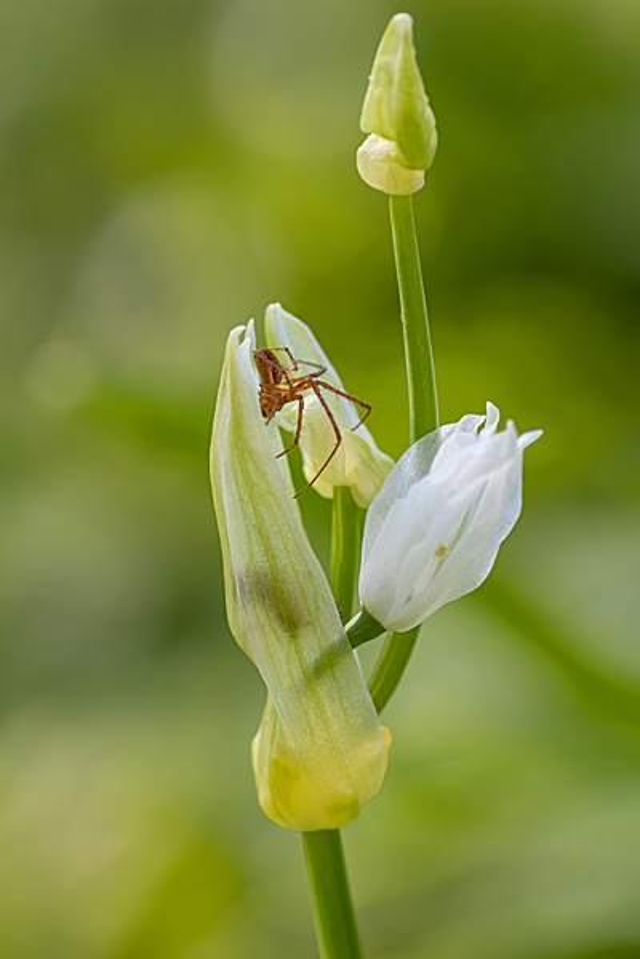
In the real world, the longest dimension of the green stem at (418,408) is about 0.03 metres.
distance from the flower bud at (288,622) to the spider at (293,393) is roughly 0.02 metres
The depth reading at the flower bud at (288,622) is 0.08 metres.
